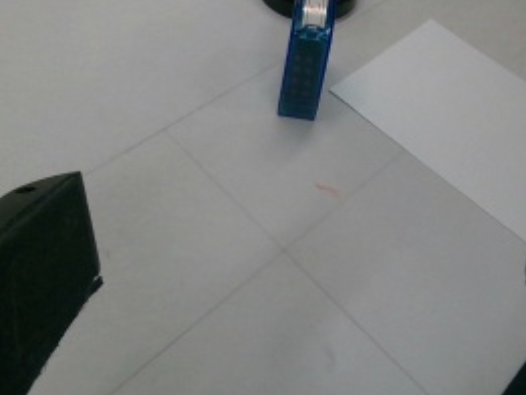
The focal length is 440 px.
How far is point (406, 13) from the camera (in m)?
0.293
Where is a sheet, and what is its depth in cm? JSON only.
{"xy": [482, 123], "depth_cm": 25.2}
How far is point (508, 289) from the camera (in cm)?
20.2
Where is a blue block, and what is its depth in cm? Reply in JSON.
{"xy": [305, 71], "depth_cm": 21.1}
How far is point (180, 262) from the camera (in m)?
0.189
